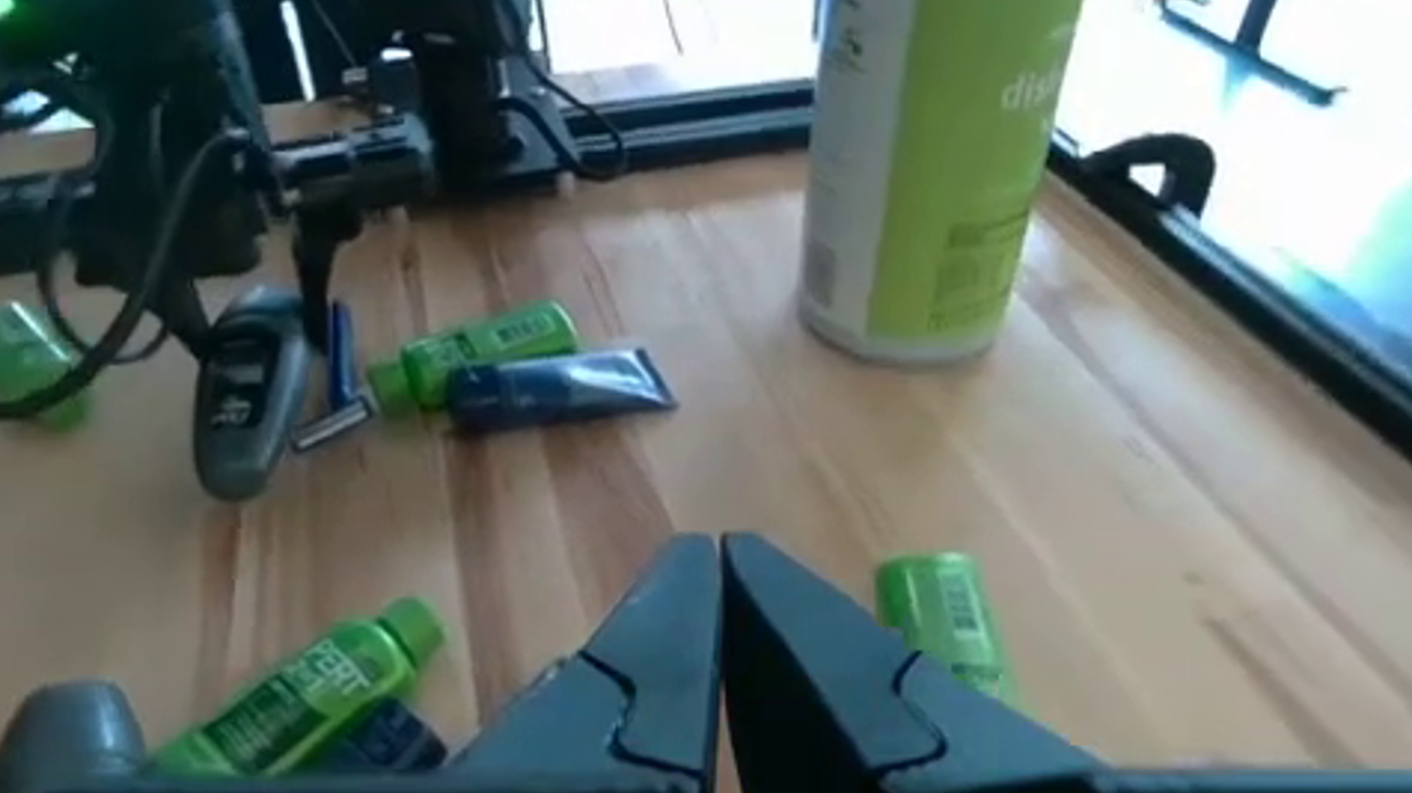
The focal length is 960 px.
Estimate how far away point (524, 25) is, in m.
0.572
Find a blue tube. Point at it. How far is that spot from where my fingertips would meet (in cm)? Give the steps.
Where the fingertips would meet: at (731, 562), depth ≈ 10.9 cm
Blue tube: at (575, 387), depth ≈ 43.7 cm
Ahead = object depth - fingertip depth = 43.7 - 10.9 = 32.8 cm
Right of the fingertips ≈ -3.9 cm
Down from the fingertips ≈ -2.4 cm
Distance = √(ahead² + right² + down²) = √(32.8² + (-3.9)² + (-2.4)²) = 33.1 cm
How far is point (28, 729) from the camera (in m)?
0.282
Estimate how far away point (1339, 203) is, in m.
2.148
